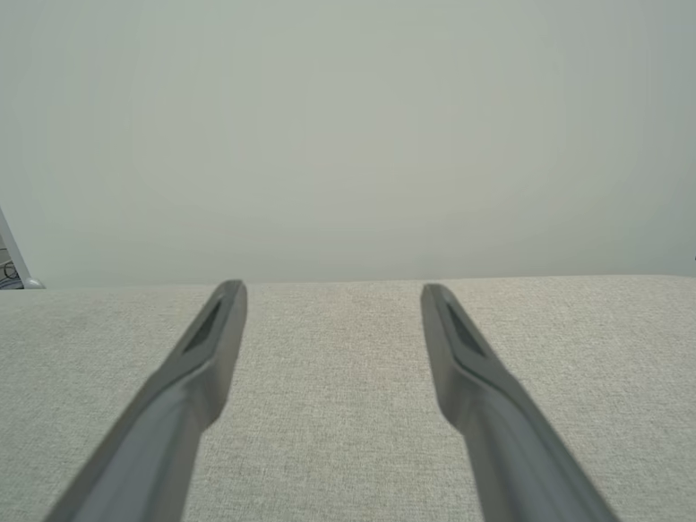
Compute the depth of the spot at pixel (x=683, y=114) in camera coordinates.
approximately 56.8 cm
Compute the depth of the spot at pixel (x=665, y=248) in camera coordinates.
approximately 65.6 cm
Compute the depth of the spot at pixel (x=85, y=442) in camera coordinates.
approximately 28.7 cm
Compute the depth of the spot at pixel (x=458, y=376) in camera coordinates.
approximately 8.4 cm
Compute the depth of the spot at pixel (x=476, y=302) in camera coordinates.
approximately 43.4 cm
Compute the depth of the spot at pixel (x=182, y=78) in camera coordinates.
approximately 60.4 cm
